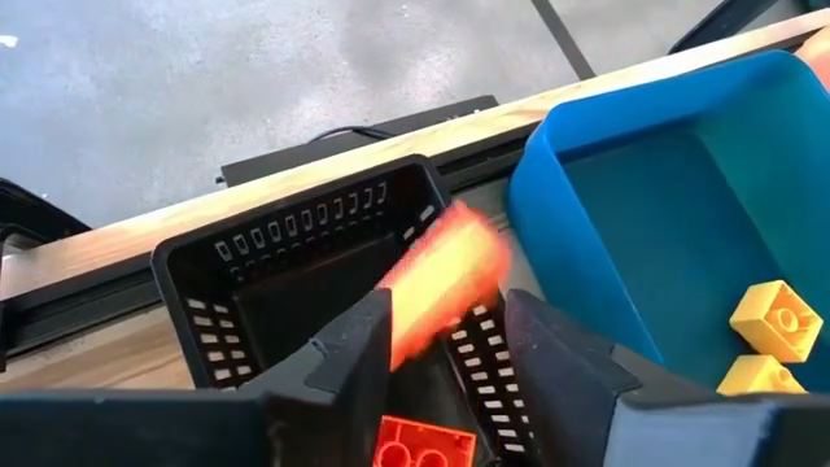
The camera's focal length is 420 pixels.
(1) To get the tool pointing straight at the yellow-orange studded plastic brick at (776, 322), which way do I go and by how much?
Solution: Right 18.7cm; down 6.7cm.
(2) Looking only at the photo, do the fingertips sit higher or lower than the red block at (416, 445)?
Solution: Higher.
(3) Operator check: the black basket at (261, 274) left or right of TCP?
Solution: Left.
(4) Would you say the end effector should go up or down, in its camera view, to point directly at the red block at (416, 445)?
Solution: Down.
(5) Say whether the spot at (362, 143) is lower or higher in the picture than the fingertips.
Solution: Higher.
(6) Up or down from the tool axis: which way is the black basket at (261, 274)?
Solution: Down.
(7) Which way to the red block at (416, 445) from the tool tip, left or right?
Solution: Left.
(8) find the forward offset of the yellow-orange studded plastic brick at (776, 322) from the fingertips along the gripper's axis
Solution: 10.3cm.
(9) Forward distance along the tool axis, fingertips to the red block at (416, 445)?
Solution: 3.7cm.
